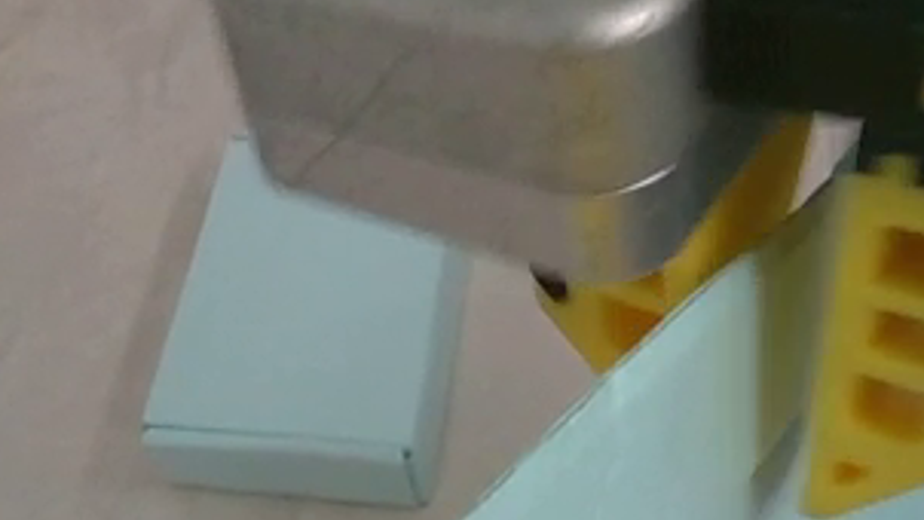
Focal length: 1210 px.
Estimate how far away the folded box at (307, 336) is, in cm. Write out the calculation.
Actual span ≈ 11.3 cm
Edge pixels: (178, 300), (452, 378)
Span in the image = √((452 − 178)² + (378 − 300)²) = 285 px
Depth = focal length × actual span / span in the image = 1210 × 11.3 / 285 = 48.0 cm
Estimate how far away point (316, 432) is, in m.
0.438
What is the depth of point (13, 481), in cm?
48.7
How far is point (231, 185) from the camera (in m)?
0.514
